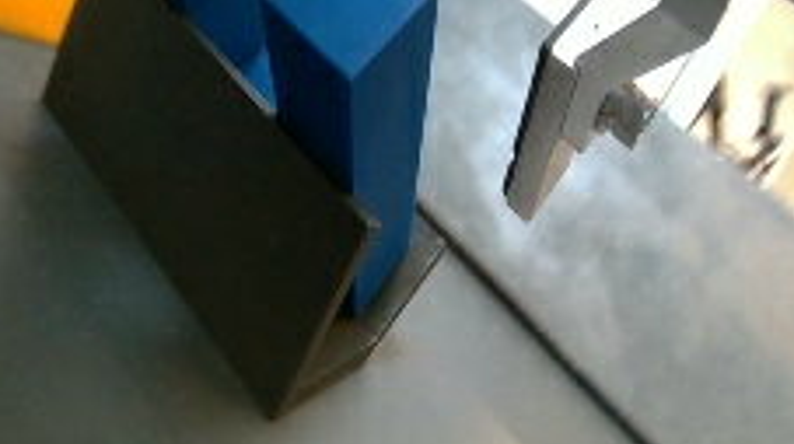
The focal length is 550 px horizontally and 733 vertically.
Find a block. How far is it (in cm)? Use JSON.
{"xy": [351, 19], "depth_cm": 12.0}
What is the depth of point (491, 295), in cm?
35.3
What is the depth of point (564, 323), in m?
0.340
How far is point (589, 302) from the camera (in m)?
0.347
